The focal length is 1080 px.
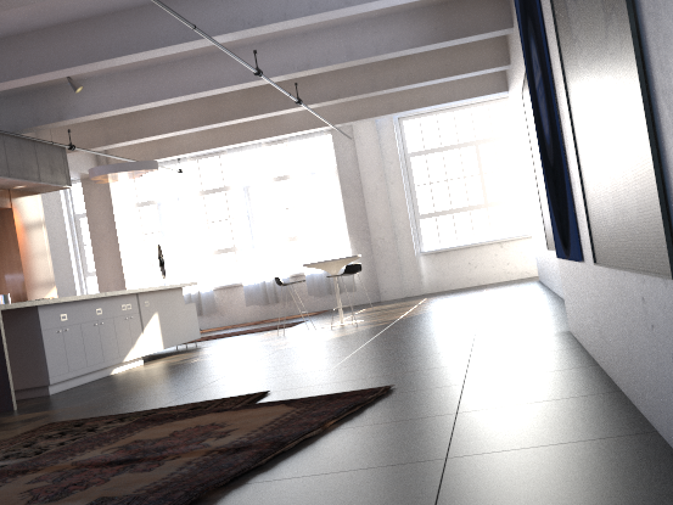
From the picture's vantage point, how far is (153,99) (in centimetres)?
1471

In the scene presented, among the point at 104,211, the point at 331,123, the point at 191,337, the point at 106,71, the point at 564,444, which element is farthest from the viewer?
the point at 104,211

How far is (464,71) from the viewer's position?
16968 mm

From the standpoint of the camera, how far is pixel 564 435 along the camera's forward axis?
4.09 metres

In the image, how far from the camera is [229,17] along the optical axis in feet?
37.9

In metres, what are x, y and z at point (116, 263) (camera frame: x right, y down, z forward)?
(-4.27, 0.21, 20.69)

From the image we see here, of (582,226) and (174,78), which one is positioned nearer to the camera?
(582,226)

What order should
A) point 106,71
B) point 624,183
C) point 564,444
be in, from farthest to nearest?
1. point 106,71
2. point 564,444
3. point 624,183

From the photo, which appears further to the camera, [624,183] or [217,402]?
[217,402]

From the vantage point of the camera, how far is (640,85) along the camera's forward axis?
2.84 m

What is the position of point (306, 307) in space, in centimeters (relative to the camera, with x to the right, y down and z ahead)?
(-66, 117, 2304)

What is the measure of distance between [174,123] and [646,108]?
15.3 m

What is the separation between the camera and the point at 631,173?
337 centimetres

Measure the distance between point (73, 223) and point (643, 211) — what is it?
71.1ft

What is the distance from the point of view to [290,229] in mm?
23192

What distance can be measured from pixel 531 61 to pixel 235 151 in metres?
16.1

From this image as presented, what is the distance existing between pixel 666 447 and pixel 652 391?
0.29m

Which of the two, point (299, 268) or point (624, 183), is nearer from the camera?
point (624, 183)

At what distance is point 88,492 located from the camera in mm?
4250

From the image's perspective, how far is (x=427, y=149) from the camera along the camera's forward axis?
75.2ft

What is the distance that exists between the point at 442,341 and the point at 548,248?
535 centimetres

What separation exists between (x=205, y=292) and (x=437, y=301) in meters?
6.72

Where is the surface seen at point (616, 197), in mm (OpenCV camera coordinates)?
(978, -191, 3850)
